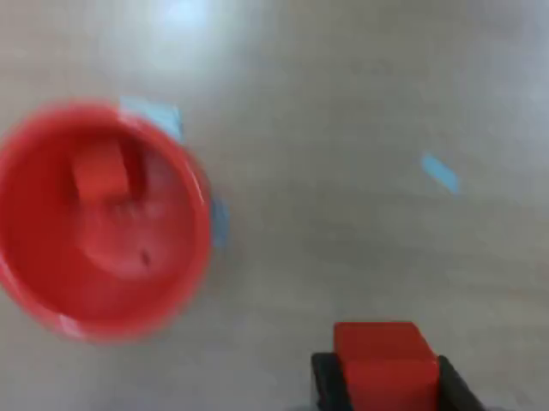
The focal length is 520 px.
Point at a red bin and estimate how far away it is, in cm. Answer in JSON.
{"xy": [102, 218], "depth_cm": 28.8}
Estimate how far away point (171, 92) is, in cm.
28.5
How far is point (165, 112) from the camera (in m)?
0.287
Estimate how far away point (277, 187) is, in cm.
29.2
